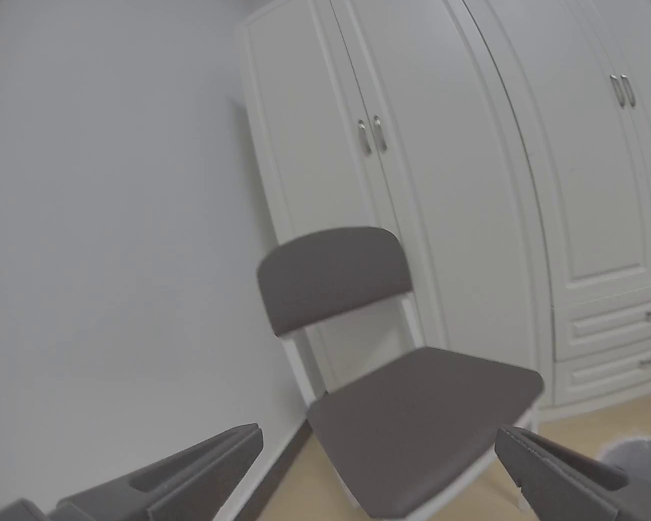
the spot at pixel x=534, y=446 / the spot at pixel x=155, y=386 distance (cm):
77.8
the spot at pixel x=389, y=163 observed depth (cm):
71.0
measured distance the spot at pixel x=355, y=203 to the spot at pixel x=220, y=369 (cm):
66.9
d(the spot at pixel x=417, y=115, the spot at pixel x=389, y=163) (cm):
15.8
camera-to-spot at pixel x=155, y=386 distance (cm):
57.4
